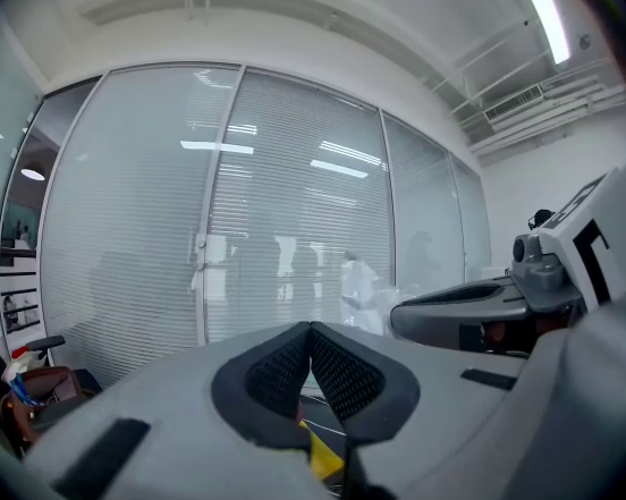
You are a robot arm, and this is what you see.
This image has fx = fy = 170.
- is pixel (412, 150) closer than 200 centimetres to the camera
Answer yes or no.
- Yes
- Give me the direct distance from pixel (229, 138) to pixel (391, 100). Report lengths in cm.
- Approximately 157.3 centimetres.
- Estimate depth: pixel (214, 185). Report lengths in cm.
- 69.5 centimetres or so.
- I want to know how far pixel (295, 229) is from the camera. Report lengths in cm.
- About 83.5 centimetres.
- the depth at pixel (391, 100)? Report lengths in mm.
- Approximately 1229 millimetres.
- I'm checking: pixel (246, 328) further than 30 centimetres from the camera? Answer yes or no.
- Yes
